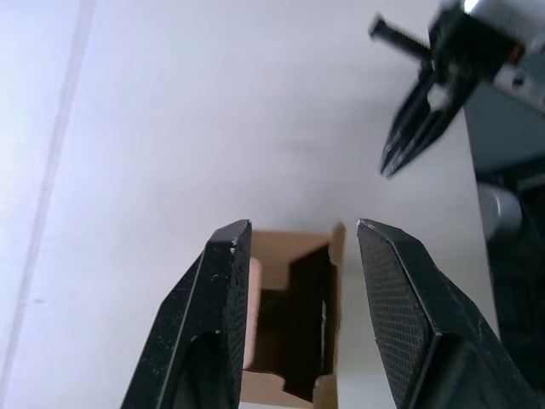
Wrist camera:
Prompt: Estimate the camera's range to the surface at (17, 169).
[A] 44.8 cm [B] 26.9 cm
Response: B

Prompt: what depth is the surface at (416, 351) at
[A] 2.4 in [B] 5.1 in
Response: A

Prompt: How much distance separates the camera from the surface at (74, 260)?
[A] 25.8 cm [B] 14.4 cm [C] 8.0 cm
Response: A

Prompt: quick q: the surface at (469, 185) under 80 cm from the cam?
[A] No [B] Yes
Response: B

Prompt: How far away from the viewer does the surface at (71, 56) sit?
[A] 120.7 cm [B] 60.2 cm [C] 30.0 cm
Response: C

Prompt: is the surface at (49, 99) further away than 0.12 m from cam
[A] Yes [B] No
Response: A

